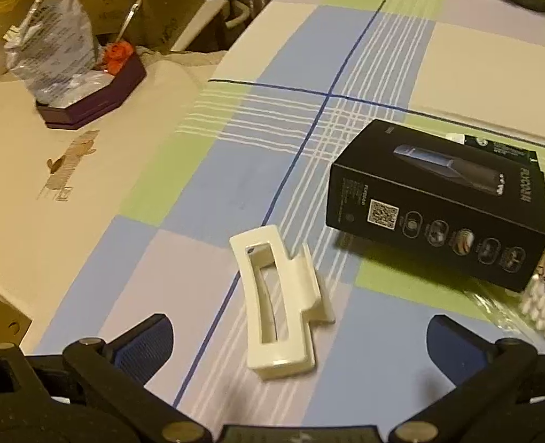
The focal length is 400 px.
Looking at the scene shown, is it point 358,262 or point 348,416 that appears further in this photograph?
point 358,262

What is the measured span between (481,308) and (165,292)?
205mm

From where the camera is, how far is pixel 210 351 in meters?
0.23

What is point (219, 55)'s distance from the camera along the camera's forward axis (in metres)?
0.91

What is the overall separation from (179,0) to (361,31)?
92.9 centimetres

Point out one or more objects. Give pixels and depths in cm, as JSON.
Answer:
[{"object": "checked tablecloth", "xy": [255, 138], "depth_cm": 33.3}]

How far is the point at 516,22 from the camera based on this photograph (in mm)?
385

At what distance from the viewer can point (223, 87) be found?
1.249ft

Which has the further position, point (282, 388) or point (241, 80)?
point (241, 80)

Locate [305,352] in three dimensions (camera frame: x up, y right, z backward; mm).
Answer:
(-68, 17, -199)

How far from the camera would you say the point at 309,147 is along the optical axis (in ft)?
1.04

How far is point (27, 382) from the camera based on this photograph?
6.9 cm

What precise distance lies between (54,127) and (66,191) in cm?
26.1

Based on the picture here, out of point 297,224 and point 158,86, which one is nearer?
point 297,224

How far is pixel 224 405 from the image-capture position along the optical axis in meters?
0.21

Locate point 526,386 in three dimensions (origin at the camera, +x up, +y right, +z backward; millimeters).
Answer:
(-40, 59, -75)

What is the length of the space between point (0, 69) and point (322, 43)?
1431mm

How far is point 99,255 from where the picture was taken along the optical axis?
28.7 cm
